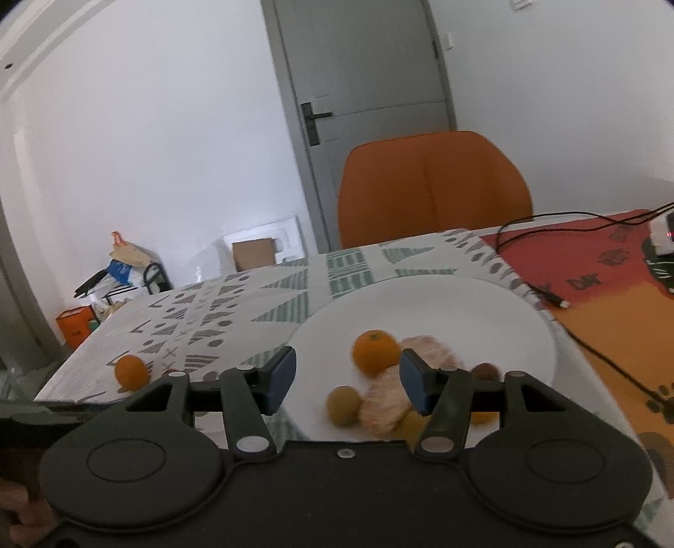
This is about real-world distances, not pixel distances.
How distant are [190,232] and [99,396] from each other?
1.60m

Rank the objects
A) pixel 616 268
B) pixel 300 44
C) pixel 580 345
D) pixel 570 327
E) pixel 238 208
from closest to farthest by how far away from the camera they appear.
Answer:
pixel 580 345 < pixel 570 327 < pixel 616 268 < pixel 300 44 < pixel 238 208

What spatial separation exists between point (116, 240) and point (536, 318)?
2143 mm

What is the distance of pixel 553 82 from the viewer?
0.66 meters

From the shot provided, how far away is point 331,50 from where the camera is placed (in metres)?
1.31

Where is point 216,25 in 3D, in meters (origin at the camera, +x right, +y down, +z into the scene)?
(-0.711, -1.386, 1.188)

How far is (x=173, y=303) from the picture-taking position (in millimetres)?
467

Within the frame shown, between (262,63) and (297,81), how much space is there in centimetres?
22.7

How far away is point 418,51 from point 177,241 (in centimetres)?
175.2

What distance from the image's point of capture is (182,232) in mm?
1682

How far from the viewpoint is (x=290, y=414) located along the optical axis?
17.9cm

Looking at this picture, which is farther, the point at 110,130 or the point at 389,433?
the point at 110,130

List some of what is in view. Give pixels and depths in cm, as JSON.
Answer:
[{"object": "yellow-green fruit", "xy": [344, 405], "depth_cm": 19.3}, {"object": "peeled citrus", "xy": [386, 407], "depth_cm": 18.2}]

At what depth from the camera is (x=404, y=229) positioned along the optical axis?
712 millimetres

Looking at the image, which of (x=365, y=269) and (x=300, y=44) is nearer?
(x=365, y=269)

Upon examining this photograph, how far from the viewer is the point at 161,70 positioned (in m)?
1.26

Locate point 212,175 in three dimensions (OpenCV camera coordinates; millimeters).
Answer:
(-741, -570, 1562)

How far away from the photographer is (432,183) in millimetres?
730
